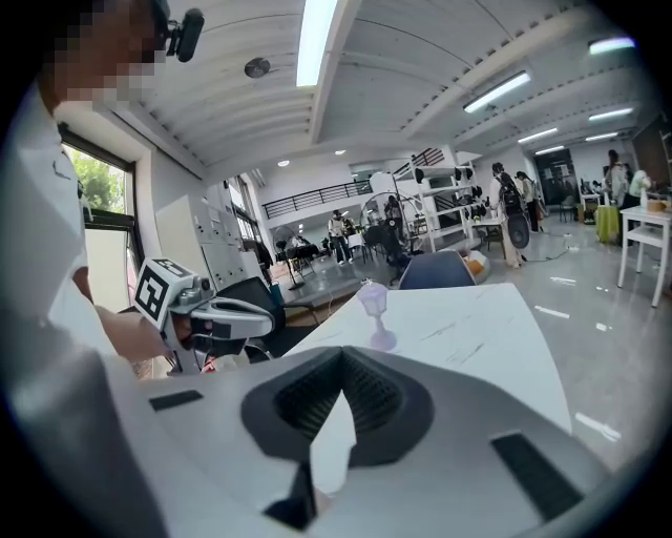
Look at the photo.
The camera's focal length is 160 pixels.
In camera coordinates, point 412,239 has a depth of two hundred eighty-two centimetres.
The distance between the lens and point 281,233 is three hundred sixty-four centimetres.
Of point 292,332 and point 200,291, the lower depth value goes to point 200,291.
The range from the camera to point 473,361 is twenty-five centimetres.
